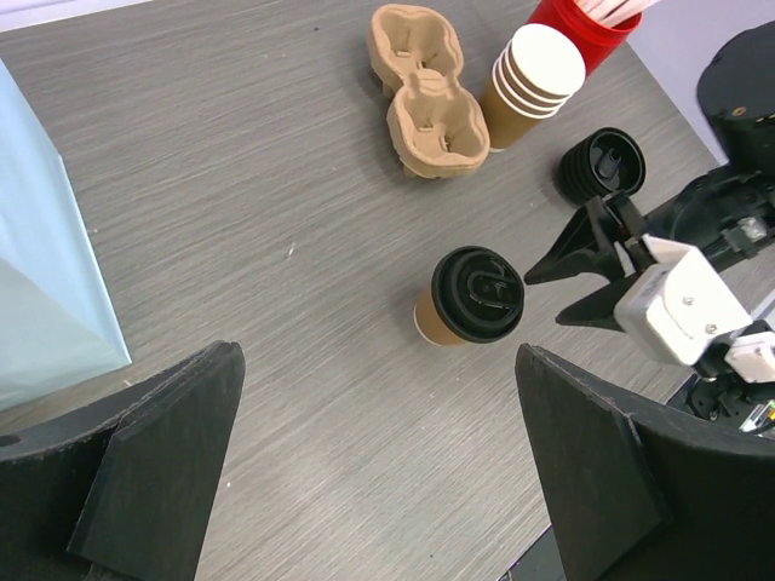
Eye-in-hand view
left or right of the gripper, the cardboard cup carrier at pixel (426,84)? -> right
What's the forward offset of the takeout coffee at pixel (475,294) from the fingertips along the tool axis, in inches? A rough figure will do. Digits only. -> 7
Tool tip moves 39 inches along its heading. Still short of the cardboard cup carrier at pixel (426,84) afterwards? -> Nope
